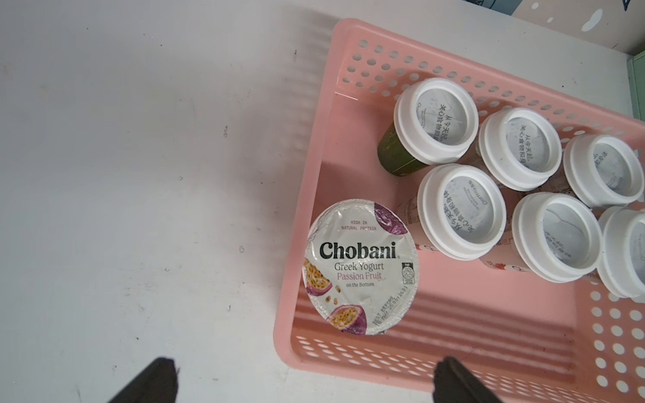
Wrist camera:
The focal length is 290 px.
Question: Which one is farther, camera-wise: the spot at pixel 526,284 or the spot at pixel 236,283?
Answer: the spot at pixel 526,284

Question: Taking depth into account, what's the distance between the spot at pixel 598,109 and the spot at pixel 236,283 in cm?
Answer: around 37.8 centimetres

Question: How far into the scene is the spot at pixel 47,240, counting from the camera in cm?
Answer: around 22.5 centimetres

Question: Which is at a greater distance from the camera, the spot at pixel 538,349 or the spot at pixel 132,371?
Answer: the spot at pixel 538,349

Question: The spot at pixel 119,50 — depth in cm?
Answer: around 27.8 centimetres

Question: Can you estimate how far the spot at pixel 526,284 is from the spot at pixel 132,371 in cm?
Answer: around 38.5 centimetres

